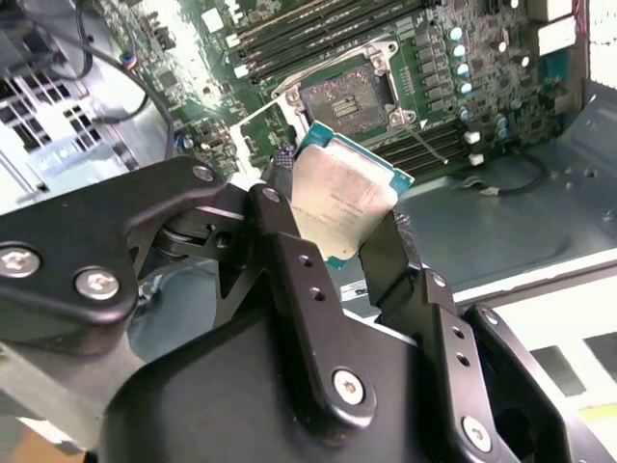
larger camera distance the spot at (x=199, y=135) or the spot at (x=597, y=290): The spot at (x=199, y=135).
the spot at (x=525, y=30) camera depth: 0.274 m.
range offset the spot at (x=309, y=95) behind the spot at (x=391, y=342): 0.213 m.
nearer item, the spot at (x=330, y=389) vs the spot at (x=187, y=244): The spot at (x=330, y=389).
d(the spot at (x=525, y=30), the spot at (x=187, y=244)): 0.298 m.
